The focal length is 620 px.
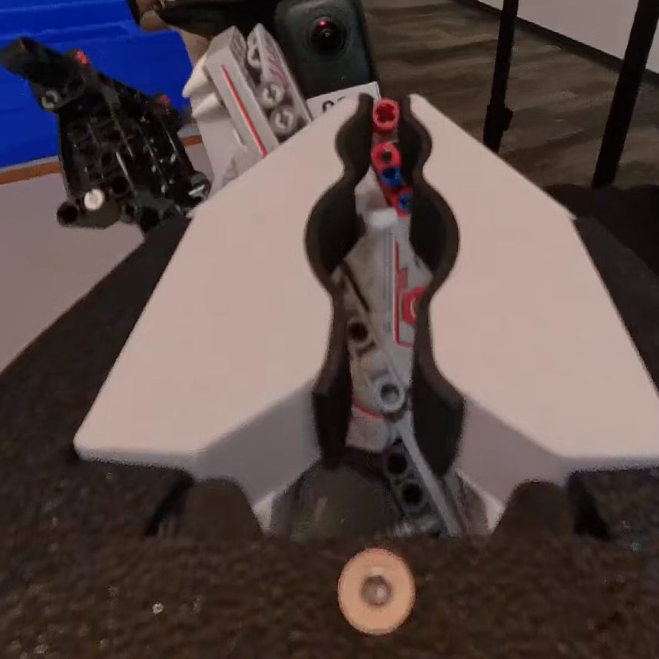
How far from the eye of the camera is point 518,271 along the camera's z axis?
0.281 ft

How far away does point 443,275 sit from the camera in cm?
9.6

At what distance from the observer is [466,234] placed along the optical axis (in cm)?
9.1

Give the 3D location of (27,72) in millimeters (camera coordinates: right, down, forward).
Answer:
(-83, -71, 164)

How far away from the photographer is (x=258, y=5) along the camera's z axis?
36.61 inches

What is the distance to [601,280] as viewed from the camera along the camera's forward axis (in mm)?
83

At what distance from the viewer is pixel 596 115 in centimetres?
227.9

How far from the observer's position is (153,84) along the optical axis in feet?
1.746

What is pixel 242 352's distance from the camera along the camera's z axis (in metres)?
0.079

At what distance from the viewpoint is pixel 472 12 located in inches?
129.86

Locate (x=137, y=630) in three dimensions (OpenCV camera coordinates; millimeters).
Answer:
(-14, 22, 57)
